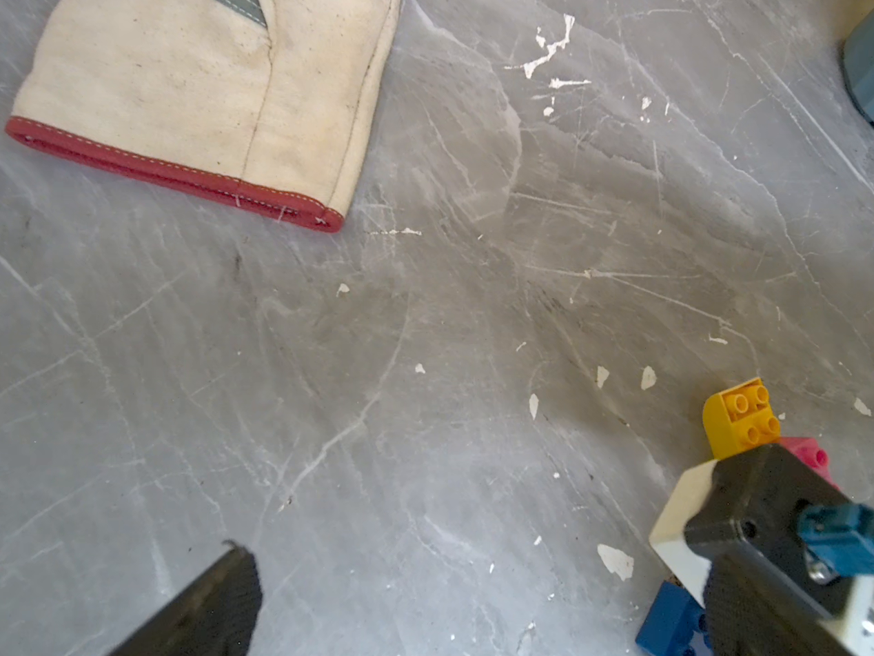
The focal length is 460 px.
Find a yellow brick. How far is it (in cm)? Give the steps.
Location: (741, 414)
Opposite edges: (704, 428), (771, 409)
Apparent span = √((771 − 704)² + (428 − 409)²) = 70 px
Physical span ≈ 3.7 cm
Depth = focal length × physical span ÷ apparent span = 460 × 3.7 ÷ 70 = 24.3 cm
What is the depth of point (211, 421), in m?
0.186
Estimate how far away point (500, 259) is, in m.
0.244
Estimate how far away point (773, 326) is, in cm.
29.6
